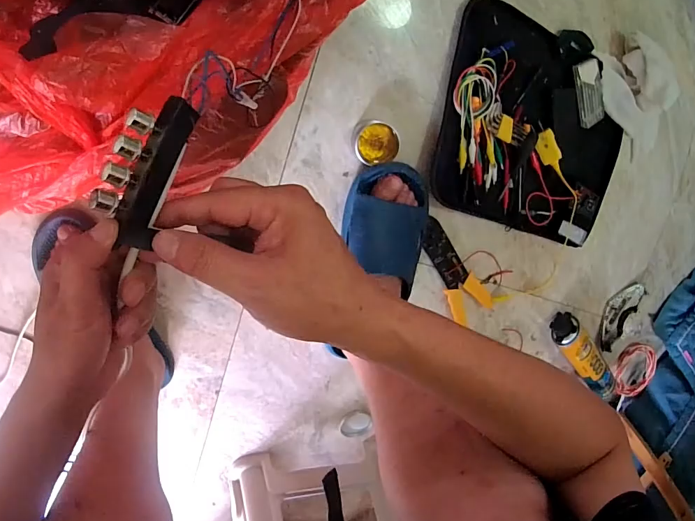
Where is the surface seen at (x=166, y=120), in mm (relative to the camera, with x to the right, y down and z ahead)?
(-94, -78, 208)

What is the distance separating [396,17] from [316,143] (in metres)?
0.186

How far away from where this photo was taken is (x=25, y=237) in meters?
0.428

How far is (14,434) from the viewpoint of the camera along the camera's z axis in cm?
19.4

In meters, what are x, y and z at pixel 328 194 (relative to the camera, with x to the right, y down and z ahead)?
(-0.023, -0.081, 0.524)

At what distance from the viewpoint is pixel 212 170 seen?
396 millimetres

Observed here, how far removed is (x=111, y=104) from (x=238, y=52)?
4.51 inches

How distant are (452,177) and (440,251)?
4.39 inches

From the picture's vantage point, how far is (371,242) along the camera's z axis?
509mm

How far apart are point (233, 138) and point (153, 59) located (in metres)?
0.112

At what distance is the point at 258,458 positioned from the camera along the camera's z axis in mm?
685

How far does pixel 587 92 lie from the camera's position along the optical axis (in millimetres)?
529

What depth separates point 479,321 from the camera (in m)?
0.684

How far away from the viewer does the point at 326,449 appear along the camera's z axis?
28.81 inches

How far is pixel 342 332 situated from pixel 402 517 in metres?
0.196

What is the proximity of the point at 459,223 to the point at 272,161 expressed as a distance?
0.894ft

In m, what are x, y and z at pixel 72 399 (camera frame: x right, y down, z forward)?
(-0.166, 0.085, 0.211)

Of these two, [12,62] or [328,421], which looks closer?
[12,62]

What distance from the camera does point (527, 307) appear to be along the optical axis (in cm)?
71.4
